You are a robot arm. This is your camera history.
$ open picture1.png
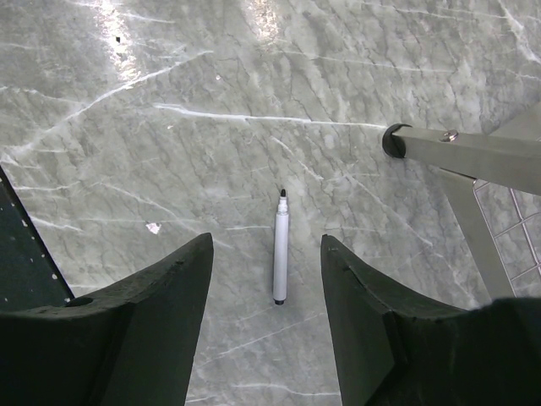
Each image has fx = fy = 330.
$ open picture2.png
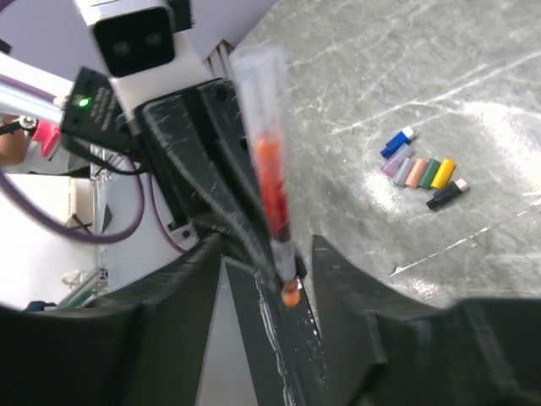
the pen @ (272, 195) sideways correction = 0.4 cm right
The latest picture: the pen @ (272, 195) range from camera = 12.9 cm
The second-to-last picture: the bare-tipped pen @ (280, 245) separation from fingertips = 9.2 cm
